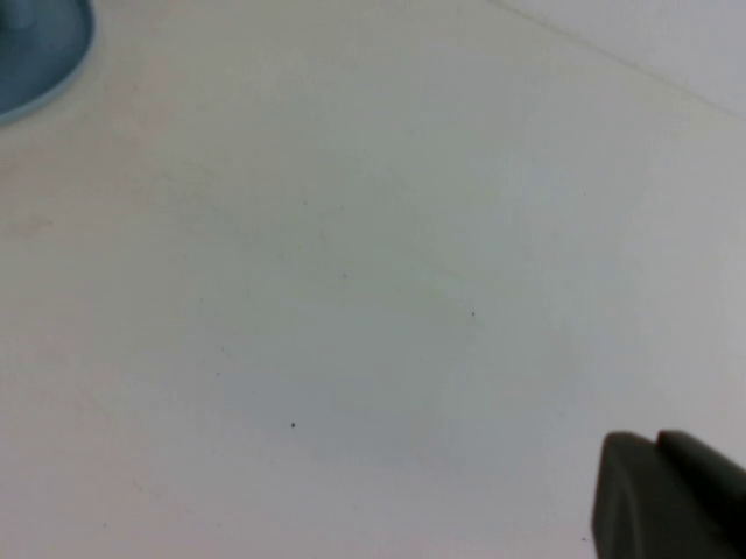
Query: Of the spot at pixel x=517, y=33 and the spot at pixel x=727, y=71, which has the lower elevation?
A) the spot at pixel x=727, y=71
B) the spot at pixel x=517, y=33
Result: B)
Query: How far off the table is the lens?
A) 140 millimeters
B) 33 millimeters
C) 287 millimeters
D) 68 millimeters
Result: C)
